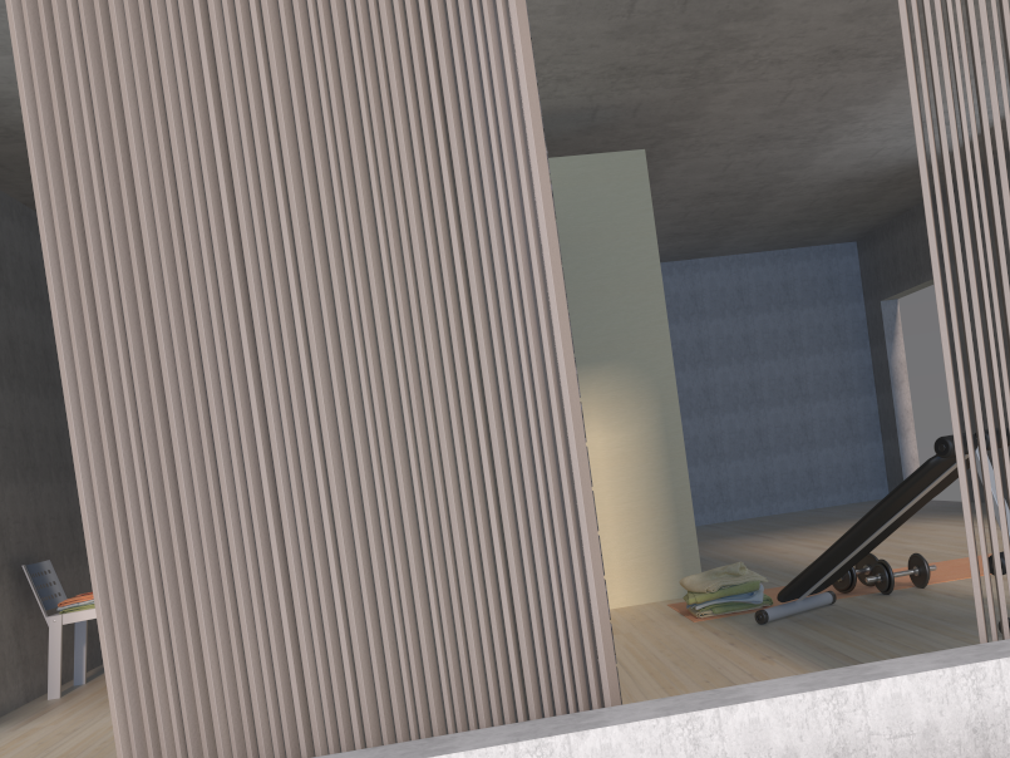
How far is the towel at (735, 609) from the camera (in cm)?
560.3
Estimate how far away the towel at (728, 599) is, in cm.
557.6
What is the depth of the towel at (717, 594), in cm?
556.3
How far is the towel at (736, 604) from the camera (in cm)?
559.8
